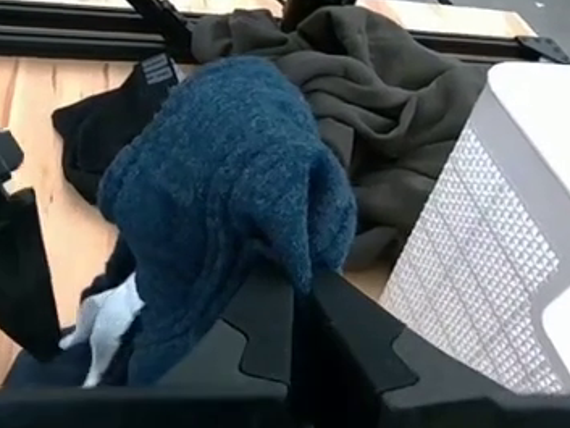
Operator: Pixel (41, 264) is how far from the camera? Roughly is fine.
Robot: about 0.21m
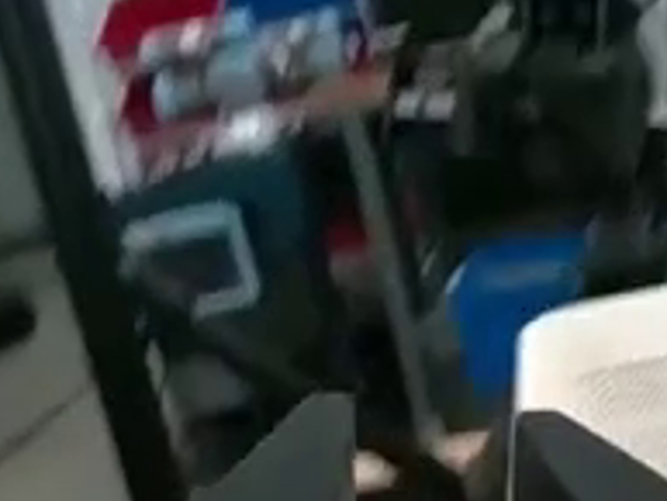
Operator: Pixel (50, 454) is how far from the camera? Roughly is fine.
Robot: about 3.85m
